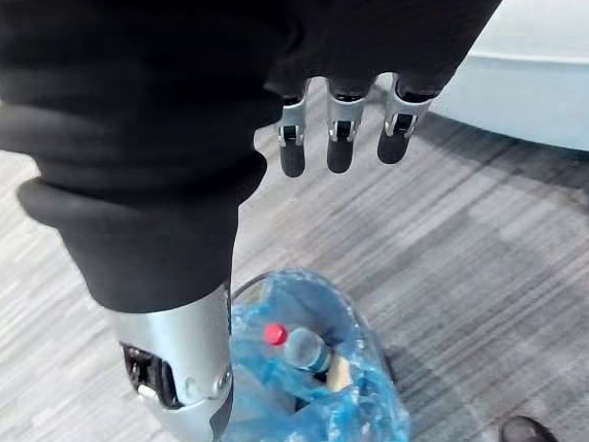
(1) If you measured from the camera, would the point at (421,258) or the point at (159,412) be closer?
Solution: The point at (159,412).
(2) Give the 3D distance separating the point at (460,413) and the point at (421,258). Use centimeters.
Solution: About 24.2cm.
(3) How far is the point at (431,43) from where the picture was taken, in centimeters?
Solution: About 6.2cm.
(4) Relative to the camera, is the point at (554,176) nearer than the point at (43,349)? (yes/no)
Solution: Yes.
